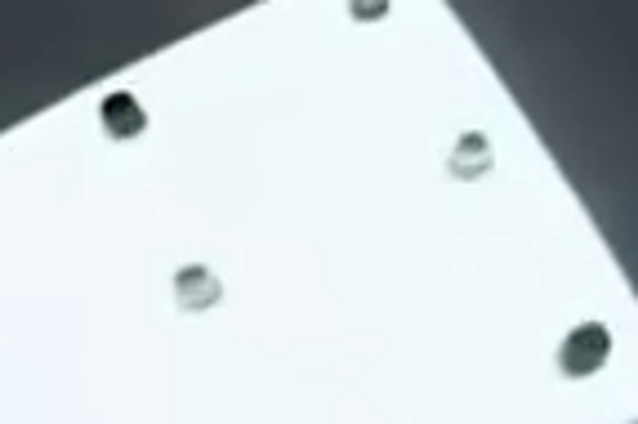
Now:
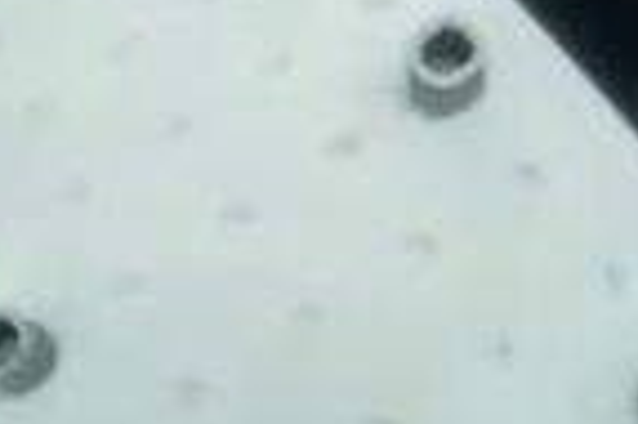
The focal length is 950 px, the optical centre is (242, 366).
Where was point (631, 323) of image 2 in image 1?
[554, 308]
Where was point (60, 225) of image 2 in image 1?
[234, 217]
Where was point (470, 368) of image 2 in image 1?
[461, 325]
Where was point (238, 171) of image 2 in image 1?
[344, 200]
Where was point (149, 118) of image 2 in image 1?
[294, 161]
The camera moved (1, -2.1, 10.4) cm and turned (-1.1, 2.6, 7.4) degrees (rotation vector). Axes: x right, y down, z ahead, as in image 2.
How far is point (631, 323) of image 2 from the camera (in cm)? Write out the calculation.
Match in image 1: (554, 308)
Lens distortion: too large to triangulate
Depth by eye ≈ 12.6 cm
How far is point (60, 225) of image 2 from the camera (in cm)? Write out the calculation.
Match in image 1: (234, 217)
Lens distortion: small
With the camera's turn undone = (234, 217) rotated by (1.1, -2.6, -7.4) degrees = (170, 203)
Parallax in x = 170 − 60 = 110 px
Pixels from centre = 170 − 242 = -72 px
Depth = (focal length × move right − pixels from centre × move ahead) / parallax = (950 × 1 − (-72) × 10.4) / 110 = (950 − (-748.8)) / 110 = 1698.8 / 110 = 15.4 cm
